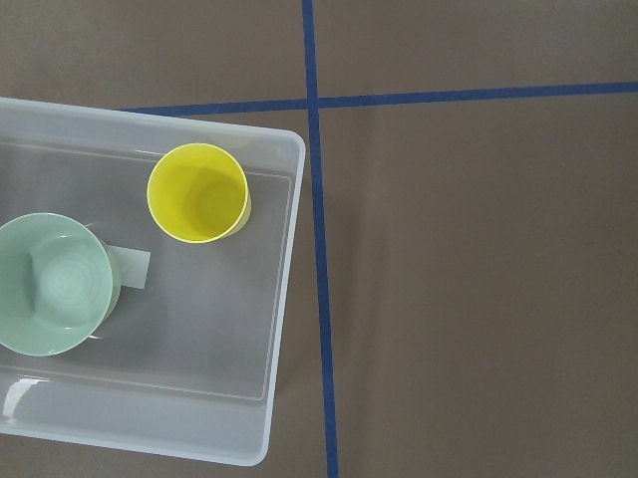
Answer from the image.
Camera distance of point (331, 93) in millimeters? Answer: Point (331, 93) sits about 441 millimetres away.
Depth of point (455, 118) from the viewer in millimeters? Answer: Point (455, 118) sits about 438 millimetres away.
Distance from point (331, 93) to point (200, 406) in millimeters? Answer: Approximately 315 millimetres.
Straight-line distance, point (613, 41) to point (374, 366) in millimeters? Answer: Best guess: 385 millimetres.
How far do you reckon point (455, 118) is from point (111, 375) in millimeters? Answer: approx 401 millimetres
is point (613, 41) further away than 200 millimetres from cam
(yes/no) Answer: Yes
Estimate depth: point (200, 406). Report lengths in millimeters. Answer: Approximately 420 millimetres.
